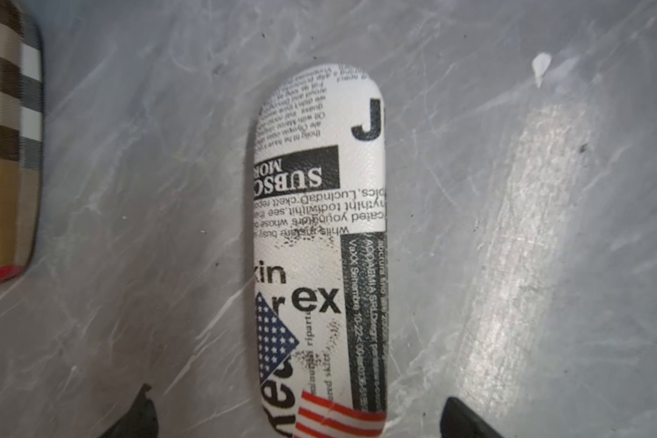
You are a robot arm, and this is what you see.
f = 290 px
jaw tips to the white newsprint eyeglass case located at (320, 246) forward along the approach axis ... 4.3 cm
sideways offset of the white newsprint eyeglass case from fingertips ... Right by 0.7 cm
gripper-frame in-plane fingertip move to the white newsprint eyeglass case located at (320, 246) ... Right by 0.7 cm, up by 3.6 cm
